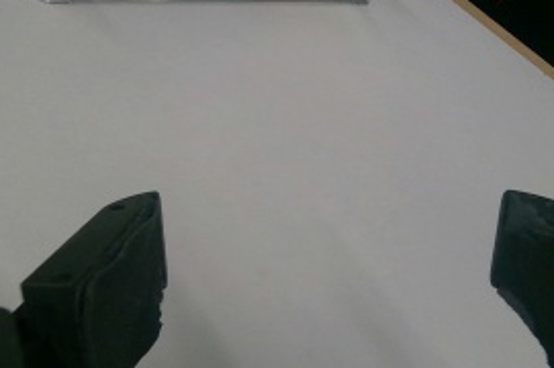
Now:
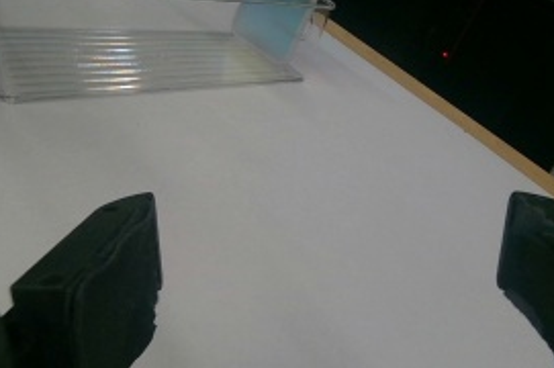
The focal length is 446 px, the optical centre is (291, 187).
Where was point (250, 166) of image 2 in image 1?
[316, 94]
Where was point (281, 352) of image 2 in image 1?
[360, 309]
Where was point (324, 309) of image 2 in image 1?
[404, 263]
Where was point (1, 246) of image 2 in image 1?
[42, 166]
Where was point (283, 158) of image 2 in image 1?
[351, 88]
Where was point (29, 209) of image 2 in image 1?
[73, 126]
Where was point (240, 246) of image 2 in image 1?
[309, 184]
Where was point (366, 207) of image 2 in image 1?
[444, 150]
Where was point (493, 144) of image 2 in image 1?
out of view
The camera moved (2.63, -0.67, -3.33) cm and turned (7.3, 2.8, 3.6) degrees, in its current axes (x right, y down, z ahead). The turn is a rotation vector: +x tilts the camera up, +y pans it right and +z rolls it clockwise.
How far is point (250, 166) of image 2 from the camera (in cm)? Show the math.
Same point in image 1: (316, 94)
Lens distortion: small
With the camera's turn undone = (316, 94) rotated by (-7.3, -2.8, -3.6) degrees = (290, 151)
Parallax in x = 290 - 250 = 40 px
Pixels from centre = 290 - 291 = -1 px
Depth = (focal length · move right - pixels from centre · move ahead) / parallax = (446 · 2.63 - (-1) · (-3.33)) / 40 = (1172.98 - 3.33) / 40 = 1169.65 / 40 = 29.2 cm
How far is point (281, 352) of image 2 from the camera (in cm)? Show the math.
Same point in image 1: (360, 309)
Lens distortion: small
With the camera's turn undone = (360, 309) rotated by (-7.3, -2.8, -3.6) degrees = (350, 367)
Parallax in x = 350 - 281 = 69 px
Pixels from centre = 350 - 291 = 59 px
Depth = (focal length · move right - pixels from centre · move ahead) / parallax = (446 · 2.63 - 59 · (-3.33)) / 69 = (1172.98 - (-196.47)) / 69 = 1369.45 / 69 = 19.8 cm
